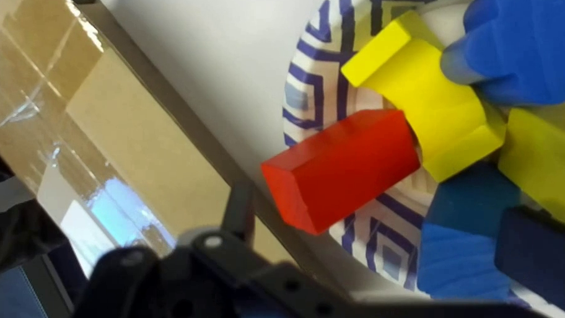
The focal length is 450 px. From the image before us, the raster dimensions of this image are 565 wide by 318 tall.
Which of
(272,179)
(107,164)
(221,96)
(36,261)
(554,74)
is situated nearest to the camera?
(554,74)

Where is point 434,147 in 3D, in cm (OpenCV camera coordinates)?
(5.8, -0.5, 17.2)

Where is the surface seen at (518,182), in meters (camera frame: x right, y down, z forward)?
(0.086, 0.009, 0.164)

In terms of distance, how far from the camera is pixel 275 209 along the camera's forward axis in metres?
0.264

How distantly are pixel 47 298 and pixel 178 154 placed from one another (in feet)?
7.299

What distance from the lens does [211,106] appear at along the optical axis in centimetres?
26.8

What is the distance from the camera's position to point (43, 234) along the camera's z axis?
43.47 inches

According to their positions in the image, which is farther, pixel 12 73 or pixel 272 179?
pixel 12 73

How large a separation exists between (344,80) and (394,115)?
1.16 inches

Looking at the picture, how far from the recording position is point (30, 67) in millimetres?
227

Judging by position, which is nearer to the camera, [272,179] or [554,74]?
[554,74]

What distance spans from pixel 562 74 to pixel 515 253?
0.058 m

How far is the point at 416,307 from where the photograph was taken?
95mm

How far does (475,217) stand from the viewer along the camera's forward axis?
0.501ft

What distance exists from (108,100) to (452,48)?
0.504 feet

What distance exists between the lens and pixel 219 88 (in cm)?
26.0

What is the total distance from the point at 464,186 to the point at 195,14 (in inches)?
6.56

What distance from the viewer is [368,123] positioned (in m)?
0.183

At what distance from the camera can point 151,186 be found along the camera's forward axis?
0.221 meters

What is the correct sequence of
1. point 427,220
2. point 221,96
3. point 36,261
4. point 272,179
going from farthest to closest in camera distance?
point 36,261
point 221,96
point 272,179
point 427,220

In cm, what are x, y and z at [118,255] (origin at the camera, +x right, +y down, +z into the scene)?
(-3.8, 2.2, 10.7)

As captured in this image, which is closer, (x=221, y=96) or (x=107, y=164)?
(x=107, y=164)

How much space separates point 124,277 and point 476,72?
0.114 metres
